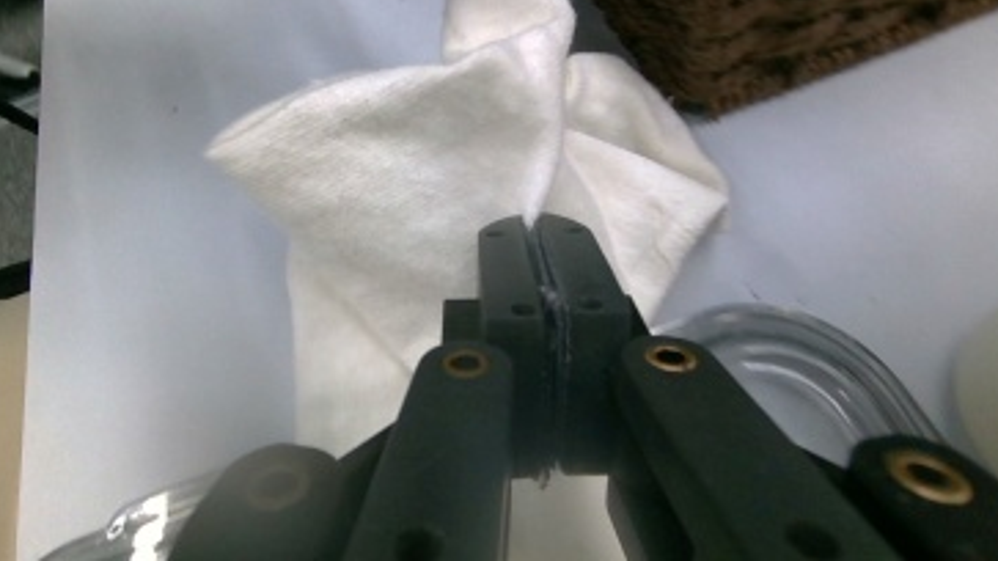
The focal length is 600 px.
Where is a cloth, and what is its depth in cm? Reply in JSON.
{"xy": [400, 155], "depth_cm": 10.6}
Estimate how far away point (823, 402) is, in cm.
12.5
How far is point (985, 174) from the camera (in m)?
0.146
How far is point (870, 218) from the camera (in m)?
0.145
